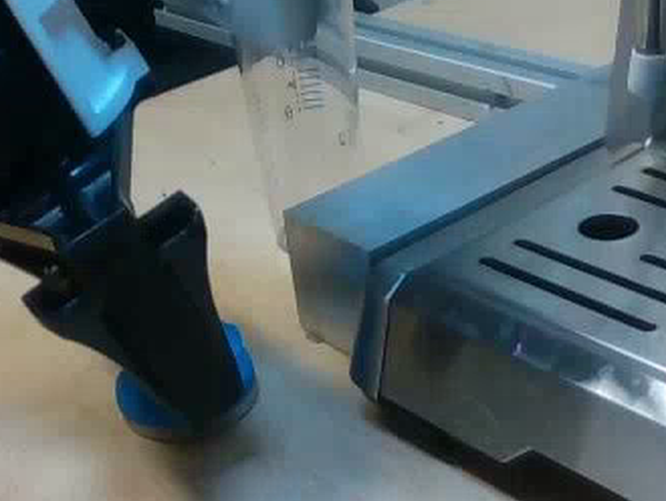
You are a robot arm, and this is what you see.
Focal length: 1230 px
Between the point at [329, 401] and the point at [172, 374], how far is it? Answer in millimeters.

approx 83 millimeters

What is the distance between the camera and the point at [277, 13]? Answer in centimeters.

47.5 centimeters, roughly.

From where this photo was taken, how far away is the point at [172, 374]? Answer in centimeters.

Its depth is about 37.0 centimeters.

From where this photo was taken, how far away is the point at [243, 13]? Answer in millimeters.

479 millimeters, roughly.

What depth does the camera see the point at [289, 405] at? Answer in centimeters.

43.6 centimeters, roughly.

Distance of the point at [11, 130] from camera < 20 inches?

Yep.

